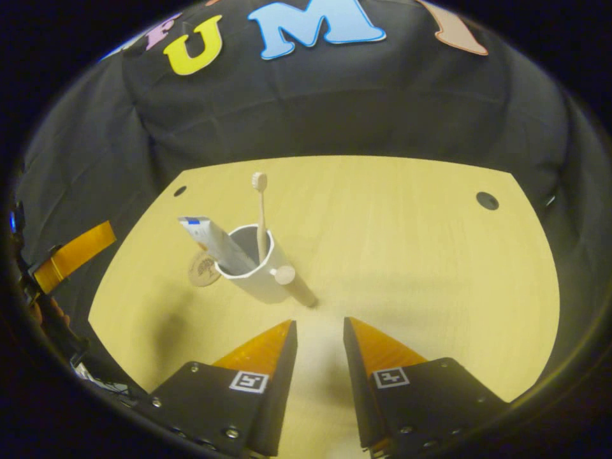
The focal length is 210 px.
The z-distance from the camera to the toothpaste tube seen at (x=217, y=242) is 8 in.
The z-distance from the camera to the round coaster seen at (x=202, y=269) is 14 in.
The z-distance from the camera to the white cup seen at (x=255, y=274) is 8 in.
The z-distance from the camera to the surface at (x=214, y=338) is 10 in.
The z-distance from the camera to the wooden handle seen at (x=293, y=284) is 7 in.
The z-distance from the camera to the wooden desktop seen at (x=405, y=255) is 11 in.
